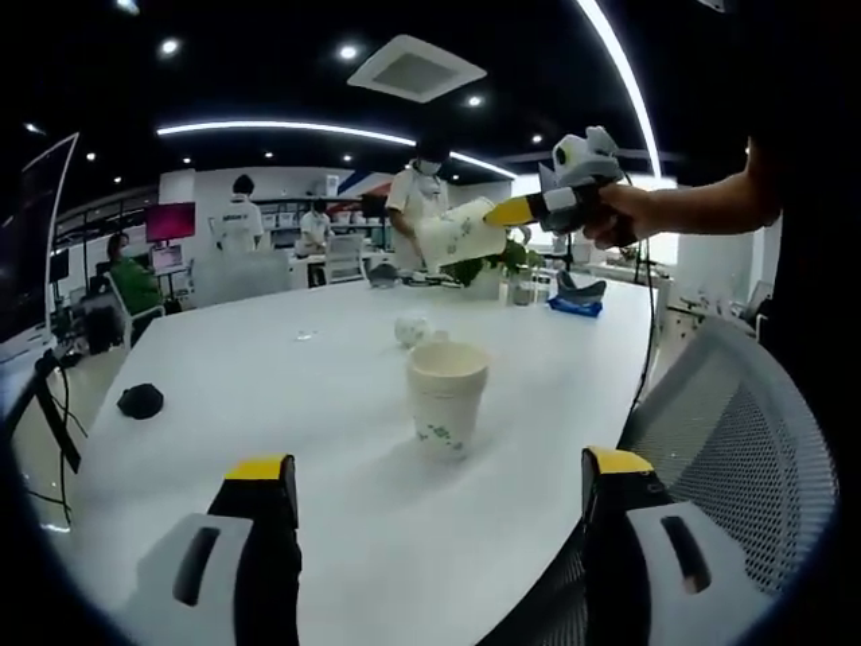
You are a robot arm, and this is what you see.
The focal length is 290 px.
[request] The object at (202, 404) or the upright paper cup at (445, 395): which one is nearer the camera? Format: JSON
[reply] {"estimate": "upright paper cup"}
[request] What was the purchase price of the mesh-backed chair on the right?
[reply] The photo cannot show that.
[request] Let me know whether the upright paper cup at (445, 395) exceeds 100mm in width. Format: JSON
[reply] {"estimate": false}
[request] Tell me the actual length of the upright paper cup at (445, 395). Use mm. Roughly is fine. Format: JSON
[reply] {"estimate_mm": 96}
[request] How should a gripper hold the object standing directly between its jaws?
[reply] Gently, by its sides, without crushing it.
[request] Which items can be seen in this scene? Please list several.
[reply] Paper cups, a table, chairs, people, screens, a plant and ceiling lights.
